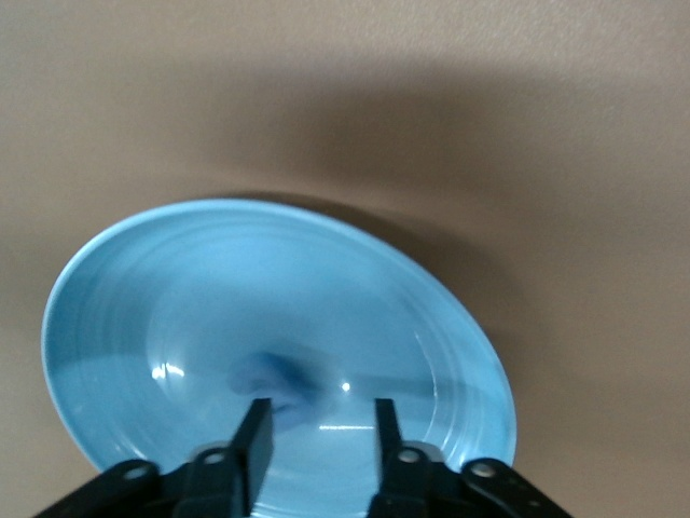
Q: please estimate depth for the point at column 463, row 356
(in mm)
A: 152 mm.
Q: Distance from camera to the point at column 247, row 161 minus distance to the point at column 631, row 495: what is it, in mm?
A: -41 mm.
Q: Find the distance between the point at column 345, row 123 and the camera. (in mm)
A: 140 mm.
